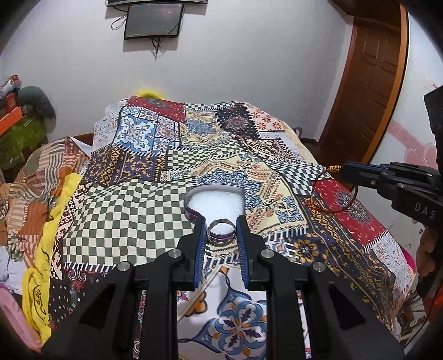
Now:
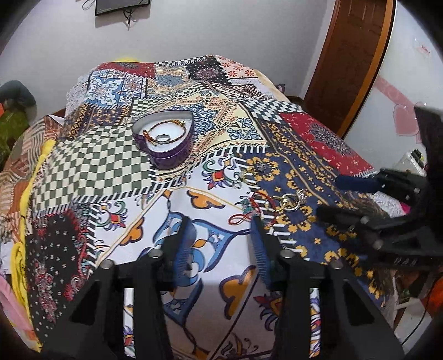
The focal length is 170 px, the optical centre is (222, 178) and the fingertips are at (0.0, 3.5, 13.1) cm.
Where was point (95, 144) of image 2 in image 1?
[139, 206]
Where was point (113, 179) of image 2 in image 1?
[166, 249]
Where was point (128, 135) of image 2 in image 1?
[174, 201]
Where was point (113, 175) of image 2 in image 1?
[165, 245]
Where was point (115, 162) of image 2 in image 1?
[166, 231]
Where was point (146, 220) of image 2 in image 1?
[208, 295]
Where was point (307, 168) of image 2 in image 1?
[337, 247]
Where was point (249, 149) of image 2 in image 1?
[295, 231]
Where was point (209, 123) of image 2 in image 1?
[255, 198]
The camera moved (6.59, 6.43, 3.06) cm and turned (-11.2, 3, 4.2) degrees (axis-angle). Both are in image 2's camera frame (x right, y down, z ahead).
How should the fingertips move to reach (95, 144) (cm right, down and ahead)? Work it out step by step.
Same point in image 1: (139, 206)
Lens distortion: too large to triangulate
Estimated depth ≈ 23.0 cm
Right of the camera ≈ -21.7 cm
Down from the camera ≈ -5.8 cm
Offset = (right, down, depth) - fingertips = (-21.7, -5.8, 23.0) - (0.0, 3.5, 13.1) = (-21.7, -9.3, 9.9) cm
Between the fingers? no
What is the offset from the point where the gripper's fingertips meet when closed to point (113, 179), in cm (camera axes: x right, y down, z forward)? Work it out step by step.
Same point in image 1: (166, 249)
Lens distortion: too large to triangulate
Estimated depth ≈ 20.6 cm
Right of the camera ≈ -15.3 cm
Down from the camera ≈ 0.1 cm
Offset = (right, down, depth) - fingertips = (-15.3, 0.1, 20.6) - (0.0, 3.5, 13.1) = (-15.3, -3.4, 7.5) cm
Between the fingers? no
